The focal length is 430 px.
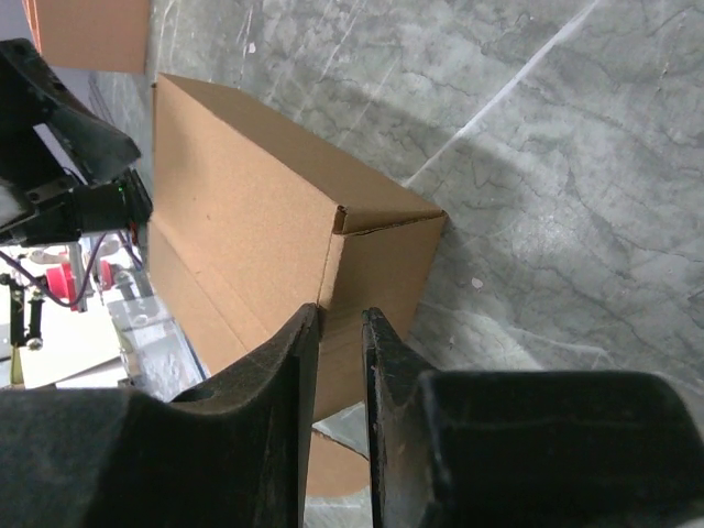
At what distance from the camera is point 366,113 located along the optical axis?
0.188 metres

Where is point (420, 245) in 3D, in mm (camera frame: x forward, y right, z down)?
(162, 23, -6)

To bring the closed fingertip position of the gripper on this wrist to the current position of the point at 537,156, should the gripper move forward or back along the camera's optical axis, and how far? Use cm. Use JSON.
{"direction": "back", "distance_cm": 1.9}

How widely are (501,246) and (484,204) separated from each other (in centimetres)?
1.6

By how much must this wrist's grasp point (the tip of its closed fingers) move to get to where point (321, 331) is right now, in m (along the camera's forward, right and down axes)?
(0.001, -0.010, 0.008)

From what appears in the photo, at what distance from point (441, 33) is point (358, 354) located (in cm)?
12.2

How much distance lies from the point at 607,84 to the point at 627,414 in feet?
0.357

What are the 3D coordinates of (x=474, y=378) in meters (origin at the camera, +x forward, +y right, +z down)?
(0.034, 0.009, 0.009)

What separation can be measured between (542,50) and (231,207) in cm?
12.9

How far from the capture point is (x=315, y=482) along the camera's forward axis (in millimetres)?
273

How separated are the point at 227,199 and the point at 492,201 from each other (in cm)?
11.0

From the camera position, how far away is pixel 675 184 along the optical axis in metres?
0.104

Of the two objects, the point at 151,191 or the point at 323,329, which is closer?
the point at 323,329

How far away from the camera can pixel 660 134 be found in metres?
0.105

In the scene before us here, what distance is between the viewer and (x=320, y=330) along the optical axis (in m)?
0.150

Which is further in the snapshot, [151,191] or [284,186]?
[151,191]

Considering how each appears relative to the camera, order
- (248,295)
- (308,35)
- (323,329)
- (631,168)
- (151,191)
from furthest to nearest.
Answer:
(151,191)
(308,35)
(248,295)
(323,329)
(631,168)

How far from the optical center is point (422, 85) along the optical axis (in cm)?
16.1

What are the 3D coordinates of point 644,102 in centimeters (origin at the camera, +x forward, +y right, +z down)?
(10.7, 7.1, -3.9)

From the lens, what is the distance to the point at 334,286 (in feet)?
0.465

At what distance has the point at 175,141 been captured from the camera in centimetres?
22.2

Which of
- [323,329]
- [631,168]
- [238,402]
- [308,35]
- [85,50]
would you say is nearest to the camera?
[238,402]

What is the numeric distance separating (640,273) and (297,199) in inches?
4.09

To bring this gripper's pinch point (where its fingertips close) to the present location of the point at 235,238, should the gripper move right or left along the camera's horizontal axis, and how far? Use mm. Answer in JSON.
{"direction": "left", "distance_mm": 50}

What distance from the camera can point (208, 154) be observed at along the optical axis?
0.195m

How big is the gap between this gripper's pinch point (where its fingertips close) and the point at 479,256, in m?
0.049
